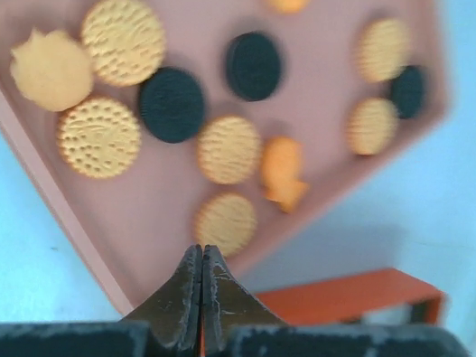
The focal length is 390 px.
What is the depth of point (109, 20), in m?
0.209
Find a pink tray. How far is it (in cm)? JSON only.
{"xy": [120, 213], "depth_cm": 25.2}
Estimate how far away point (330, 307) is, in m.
0.336
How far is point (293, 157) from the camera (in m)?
0.290
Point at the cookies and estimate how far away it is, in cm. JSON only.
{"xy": [228, 148], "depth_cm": 26.5}
